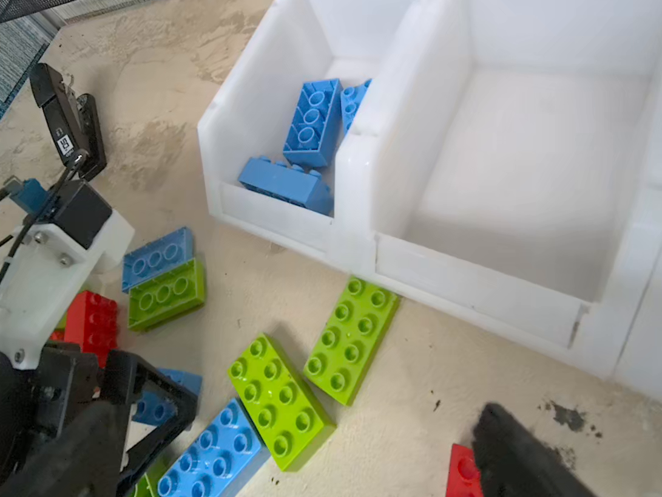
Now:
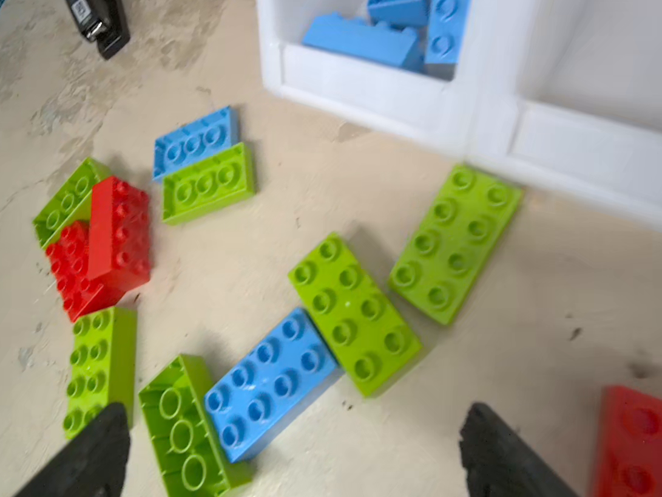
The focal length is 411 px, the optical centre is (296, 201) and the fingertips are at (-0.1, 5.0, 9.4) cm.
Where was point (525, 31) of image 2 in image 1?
[369, 192]
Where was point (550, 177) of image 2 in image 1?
[403, 288]
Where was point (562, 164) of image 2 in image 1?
[408, 279]
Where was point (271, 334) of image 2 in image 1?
[211, 422]
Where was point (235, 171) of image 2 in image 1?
[188, 282]
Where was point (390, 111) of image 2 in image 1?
[298, 237]
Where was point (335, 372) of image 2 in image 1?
[262, 451]
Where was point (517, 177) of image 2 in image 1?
[385, 287]
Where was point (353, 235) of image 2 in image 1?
[279, 333]
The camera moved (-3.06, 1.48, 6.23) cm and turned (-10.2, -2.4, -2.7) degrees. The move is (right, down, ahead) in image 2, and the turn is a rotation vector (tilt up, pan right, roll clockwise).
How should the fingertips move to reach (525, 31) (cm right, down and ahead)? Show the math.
In image 1: (369, 192)
Lens distortion: small
With the camera's turn undone = (369, 192) rotated by (10.2, 2.4, 2.7) degrees = (391, 121)
Disparity in x = 391 − 525 = -134 px
Pixels from centre = 391 − 296 = 95 px
Depth = (focal length × move right − pixels from centre × move ahead) ÷ disparity = (411 × (-3.06) − 95 × 6.23) ÷ (-134) = (-1257.66 − 591.85) ÷ (-134) = -1849.51 ÷ (-134) = 13.8 cm
Right of the camera ≈ 7.7 cm
Down from the camera ≈ -5.3 cm
Offset = (right, down, depth) − fingertips = (7.7, -5.3, 13.8) − (-0.1, 5.0, 9.4) = (7.8, -10.3, 4.4) cm
Between the fingers? no
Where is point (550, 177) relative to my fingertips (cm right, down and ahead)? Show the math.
In image 1: (403, 288)
Lens distortion: small
With the camera's turn undone = (403, 288) rotated by (10.2, 2.4, 2.7) degrees = (417, 219)
Disparity in x = 417 − 550 = -133 px
Pixels from centre = 417 − 296 = 121 px
Depth = (focal length × move right − pixels from centre × move ahead) ÷ disparity = (411 × (-3.06) − 121 × 6.23) ÷ (-133) = (-1257.66 − 753.83) ÷ (-133) = -2011.49 ÷ (-133) = 15.1 cm
Right of the camera = (x − centre x) × depth ÷ focal length = (550 − 296) × 15.1 ÷ 411 = 9.3 cm
Down from the camera = (y − centre y) × depth ÷ focal length = (177 − 201) × 15.1 ÷ 411 = -0.9 cm
Offset = (right, down, depth) − fingertips = (9.3, -0.9, 15.1) − (-0.1, 5.0, 9.4) = (9.4, -5.9, 5.7) cm
Between the fingers? no
